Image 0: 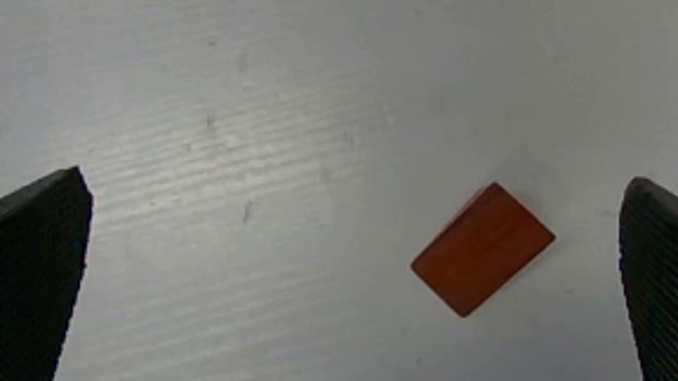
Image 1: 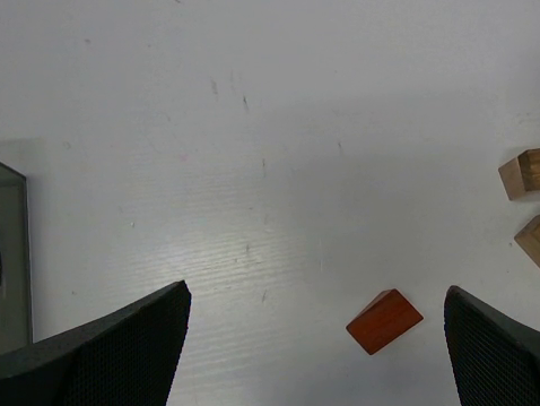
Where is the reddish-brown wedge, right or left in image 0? right
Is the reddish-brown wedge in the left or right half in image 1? right
